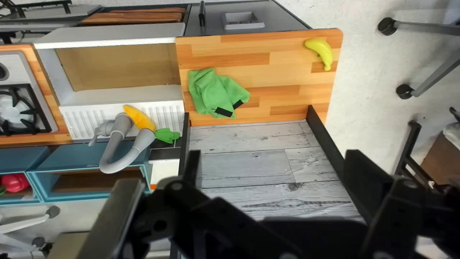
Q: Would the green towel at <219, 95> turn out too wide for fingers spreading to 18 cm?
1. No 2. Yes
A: 1. No
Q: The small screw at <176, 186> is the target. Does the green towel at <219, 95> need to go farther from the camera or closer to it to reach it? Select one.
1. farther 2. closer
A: 2. closer
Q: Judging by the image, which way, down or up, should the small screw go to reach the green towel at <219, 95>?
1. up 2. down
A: 1. up
